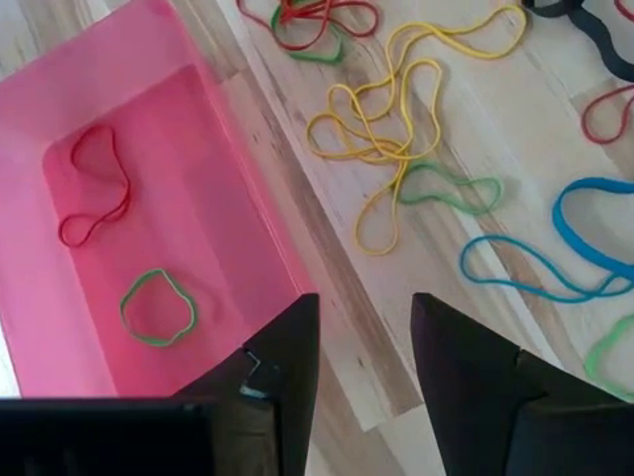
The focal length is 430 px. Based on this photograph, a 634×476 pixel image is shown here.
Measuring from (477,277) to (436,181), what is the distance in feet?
0.233

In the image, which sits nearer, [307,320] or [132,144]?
[307,320]

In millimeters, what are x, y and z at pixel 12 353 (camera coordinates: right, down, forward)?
(-188, 72, 270)

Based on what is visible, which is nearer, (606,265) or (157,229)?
(606,265)

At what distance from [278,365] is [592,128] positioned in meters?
0.299

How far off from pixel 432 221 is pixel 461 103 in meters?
0.088

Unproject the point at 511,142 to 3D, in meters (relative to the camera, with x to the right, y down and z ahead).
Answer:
(0.134, -0.066, 0.289)

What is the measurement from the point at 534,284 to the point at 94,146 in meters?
0.357

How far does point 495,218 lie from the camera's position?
0.283 meters

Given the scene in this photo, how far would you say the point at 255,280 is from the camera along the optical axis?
31.4cm

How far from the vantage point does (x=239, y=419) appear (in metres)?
0.042

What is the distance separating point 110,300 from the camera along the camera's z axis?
33.8 cm

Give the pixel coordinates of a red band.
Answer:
(124, 200)

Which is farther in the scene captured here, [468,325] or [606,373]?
[606,373]

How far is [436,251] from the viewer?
0.289 meters

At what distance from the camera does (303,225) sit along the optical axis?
313 mm

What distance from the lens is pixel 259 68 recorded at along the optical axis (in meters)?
0.342

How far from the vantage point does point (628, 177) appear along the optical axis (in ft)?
0.879

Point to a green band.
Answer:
(156,304)
